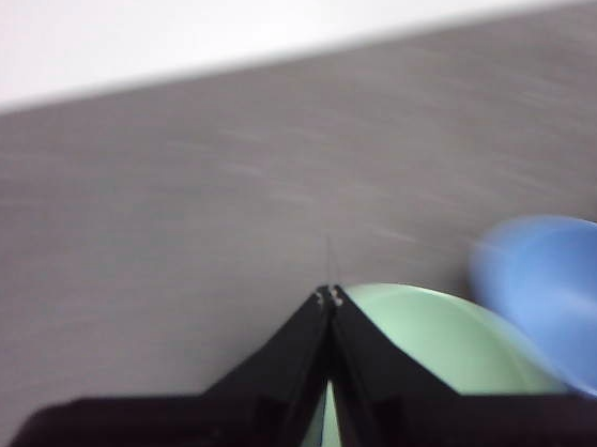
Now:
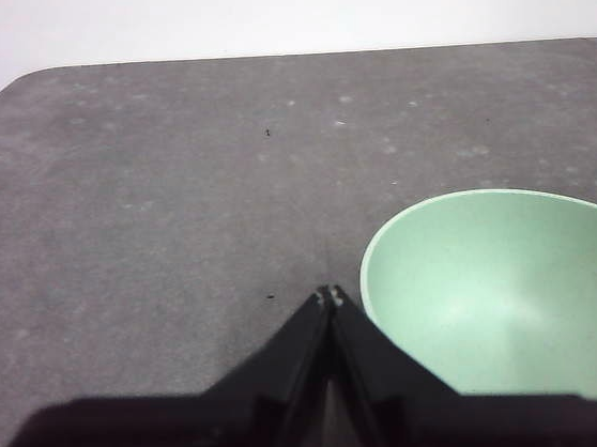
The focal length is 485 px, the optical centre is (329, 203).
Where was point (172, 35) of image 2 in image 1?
[42, 76]
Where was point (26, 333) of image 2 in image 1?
out of view
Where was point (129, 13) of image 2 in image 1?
out of view
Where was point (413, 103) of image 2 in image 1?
[295, 133]
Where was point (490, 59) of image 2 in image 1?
[362, 66]
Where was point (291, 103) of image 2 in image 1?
[180, 147]
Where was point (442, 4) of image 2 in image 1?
[311, 13]
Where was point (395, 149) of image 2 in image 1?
[283, 195]
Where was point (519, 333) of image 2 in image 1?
hidden
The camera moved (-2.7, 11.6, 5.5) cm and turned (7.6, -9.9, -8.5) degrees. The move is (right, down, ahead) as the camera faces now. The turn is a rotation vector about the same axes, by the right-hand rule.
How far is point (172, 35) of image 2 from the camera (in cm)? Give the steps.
Same point in image 1: (42, 76)
Lens distortion: small
Corrected for the turn = (42, 76) rotated by (-7.6, 9.9, 8.5) degrees = (166, 119)
Parallax in y = 119 - 35 = 84 px
Pixels from centre = 119 - 203 = -84 px
Depth = (focal length * move down - pixels from centre * move ahead) / parallax = (485 * 11.6 - (-84) * 5.5) / 84 = (5626 - (-462)) / 84 = 6088 / 84 = 72.5 cm
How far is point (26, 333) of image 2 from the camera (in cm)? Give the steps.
Same point in image 1: out of view, so can't triangulate
Estimated depth: about 28.8 cm
